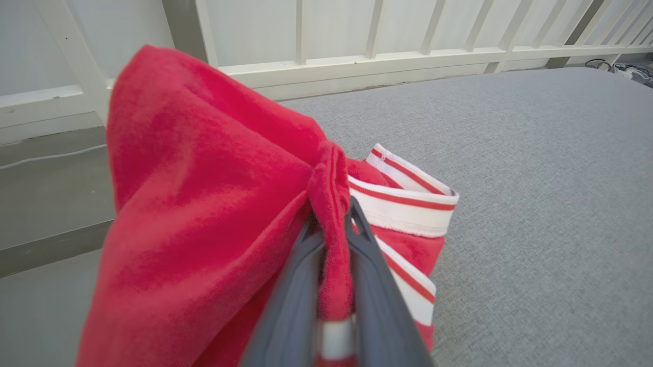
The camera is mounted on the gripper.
**Which is closer to where the photo was taken from, pixel <82, 175> or pixel <338, 128>? Reply in plain English.**
pixel <338, 128>

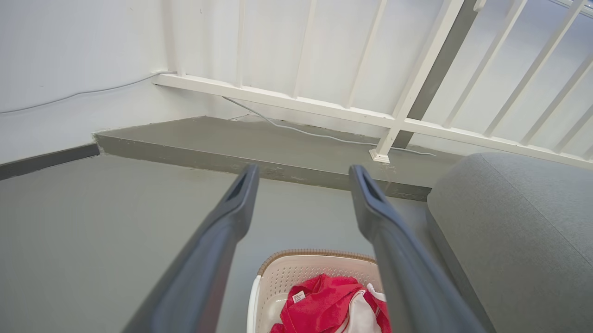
**Which is closer to where the photo was taken from, pixel <490, 212> or pixel <419, 198>? Reply in plain English.**
pixel <490, 212>

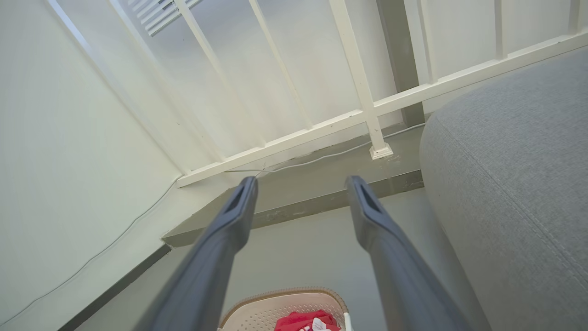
**Which is closer to where the photo was taken from, pixel <93, 247> or pixel <462, 164>? Reply in plain English.**
pixel <462, 164>

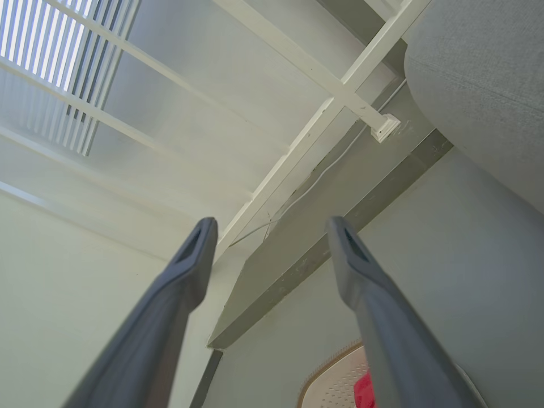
**Which is closer to where the photo was taken from, pixel <247, 373> or pixel <290, 188>? Reply in plain English.**
pixel <247, 373>

